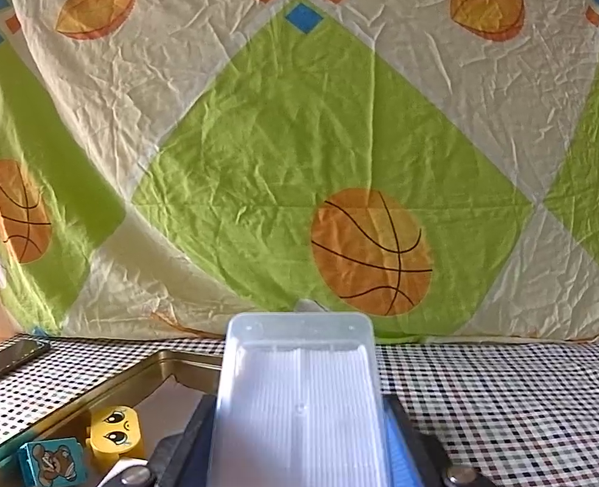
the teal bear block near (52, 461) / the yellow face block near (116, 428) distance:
0.060 m
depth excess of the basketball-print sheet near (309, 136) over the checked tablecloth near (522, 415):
0.145 m
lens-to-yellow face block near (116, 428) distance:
0.220 m
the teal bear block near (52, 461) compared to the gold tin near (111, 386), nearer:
the teal bear block
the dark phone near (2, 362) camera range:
0.366 m
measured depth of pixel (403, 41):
0.425 m
